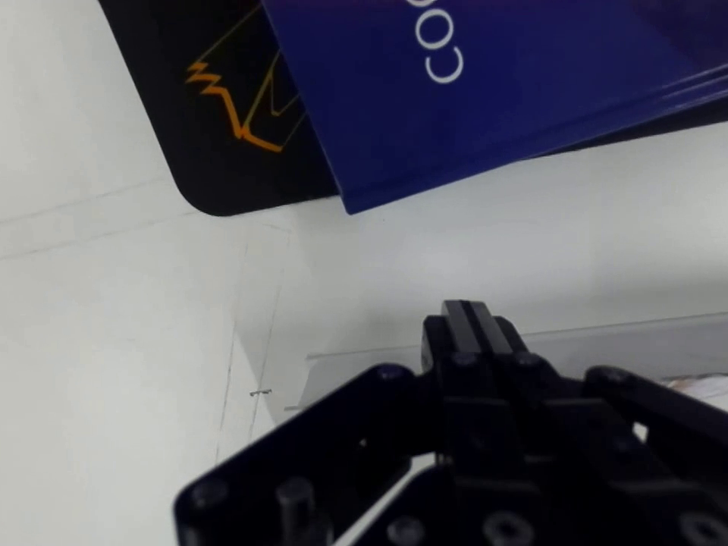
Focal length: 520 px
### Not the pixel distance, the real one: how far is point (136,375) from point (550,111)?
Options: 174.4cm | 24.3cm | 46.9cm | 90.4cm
24.3cm

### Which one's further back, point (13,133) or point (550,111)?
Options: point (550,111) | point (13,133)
point (13,133)

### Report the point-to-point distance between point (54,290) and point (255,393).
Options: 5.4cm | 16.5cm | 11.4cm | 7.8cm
11.4cm

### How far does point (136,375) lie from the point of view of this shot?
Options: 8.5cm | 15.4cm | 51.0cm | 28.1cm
28.1cm

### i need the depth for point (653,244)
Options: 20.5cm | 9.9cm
20.5cm

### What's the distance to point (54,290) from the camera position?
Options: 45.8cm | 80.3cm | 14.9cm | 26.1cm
26.1cm

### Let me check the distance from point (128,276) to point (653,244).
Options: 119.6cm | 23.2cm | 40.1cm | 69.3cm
23.2cm

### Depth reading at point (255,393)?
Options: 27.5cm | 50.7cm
27.5cm

